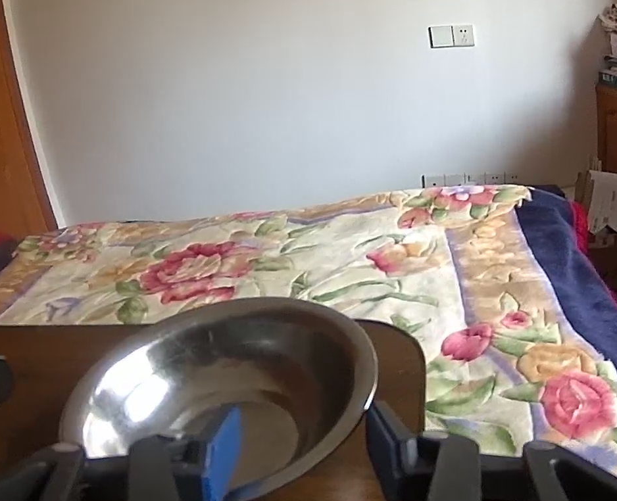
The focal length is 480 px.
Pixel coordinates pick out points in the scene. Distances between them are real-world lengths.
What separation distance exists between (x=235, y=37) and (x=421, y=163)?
3.007 feet

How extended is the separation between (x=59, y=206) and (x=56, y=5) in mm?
1032

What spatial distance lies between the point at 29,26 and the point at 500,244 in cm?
227.7

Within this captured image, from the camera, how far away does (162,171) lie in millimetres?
2132

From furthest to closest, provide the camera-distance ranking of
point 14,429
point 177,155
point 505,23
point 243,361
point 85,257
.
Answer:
1. point 177,155
2. point 505,23
3. point 85,257
4. point 14,429
5. point 243,361

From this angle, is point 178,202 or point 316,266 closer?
point 316,266

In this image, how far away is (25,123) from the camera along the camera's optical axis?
205.0 cm

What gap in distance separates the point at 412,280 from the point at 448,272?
0.073m

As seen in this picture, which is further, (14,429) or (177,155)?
(177,155)

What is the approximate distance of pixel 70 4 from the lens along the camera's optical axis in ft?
6.061

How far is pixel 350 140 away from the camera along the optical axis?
1.943 meters

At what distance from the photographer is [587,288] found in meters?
0.788

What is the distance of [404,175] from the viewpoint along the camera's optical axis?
196.1cm

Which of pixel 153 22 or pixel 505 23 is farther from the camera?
pixel 153 22

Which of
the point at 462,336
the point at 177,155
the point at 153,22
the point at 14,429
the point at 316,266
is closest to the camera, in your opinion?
the point at 14,429

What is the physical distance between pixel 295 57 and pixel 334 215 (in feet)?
3.058

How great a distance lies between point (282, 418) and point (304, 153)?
187.8 centimetres

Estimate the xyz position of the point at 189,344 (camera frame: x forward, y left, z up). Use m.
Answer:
(0.206, 0.052, -0.040)

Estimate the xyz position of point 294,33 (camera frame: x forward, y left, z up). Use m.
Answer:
(1.801, 0.056, 0.865)

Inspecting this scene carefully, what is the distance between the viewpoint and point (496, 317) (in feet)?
2.361

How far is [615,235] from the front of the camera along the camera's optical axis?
1.437m

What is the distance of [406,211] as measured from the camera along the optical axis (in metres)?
1.157

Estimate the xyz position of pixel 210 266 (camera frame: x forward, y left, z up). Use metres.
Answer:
(1.074, 0.220, -0.034)
